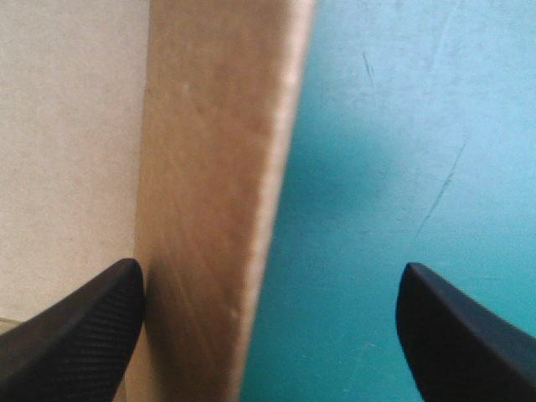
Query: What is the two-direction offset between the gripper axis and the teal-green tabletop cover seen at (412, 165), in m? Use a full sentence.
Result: To line the gripper up with the teal-green tabletop cover seen at (412, 165) in its own frame, it should move 0.054 meters right and 0.023 meters up.
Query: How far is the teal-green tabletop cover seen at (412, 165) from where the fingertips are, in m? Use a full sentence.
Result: The straight-line distance between the gripper tips and the teal-green tabletop cover seen at (412, 165) is 0.076 meters.
